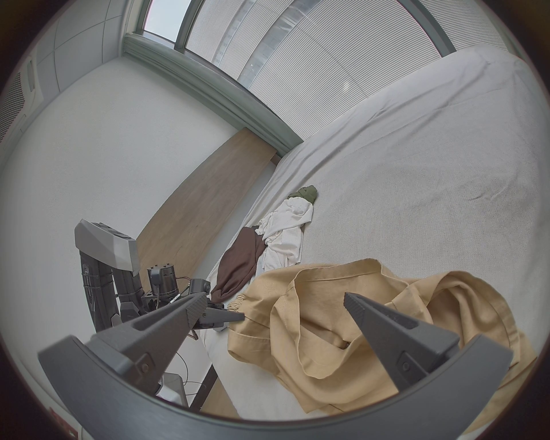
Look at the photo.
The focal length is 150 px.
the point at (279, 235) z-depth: 16 inches.
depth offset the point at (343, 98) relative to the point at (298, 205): 15 inches.
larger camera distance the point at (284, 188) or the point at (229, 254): The point at (284, 188).
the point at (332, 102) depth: 35 inches.
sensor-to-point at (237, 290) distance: 16 inches.
